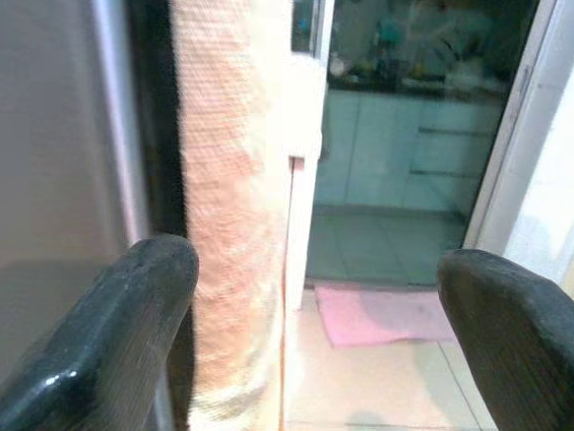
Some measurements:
estimated depth of the spot at pixel [542, 61] ... 119.0 centimetres
the spot at pixel [196, 407] depth (from camera) ... 15.6 centimetres
Euclidean the spot at pixel [196, 407]–the spot at pixel [542, 61] ... 140.6 centimetres
